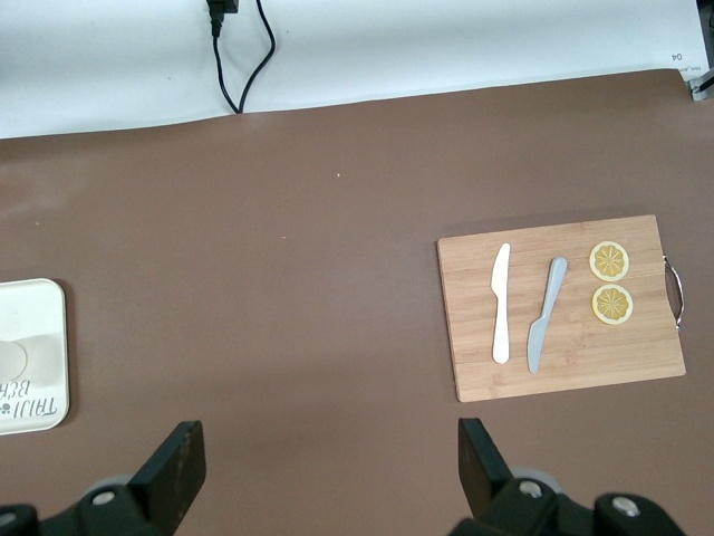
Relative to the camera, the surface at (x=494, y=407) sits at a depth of 0.62 m.
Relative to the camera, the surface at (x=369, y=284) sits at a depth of 0.64 m.
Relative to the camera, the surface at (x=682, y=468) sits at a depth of 0.61 m.
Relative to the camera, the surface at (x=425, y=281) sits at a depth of 0.64 m.
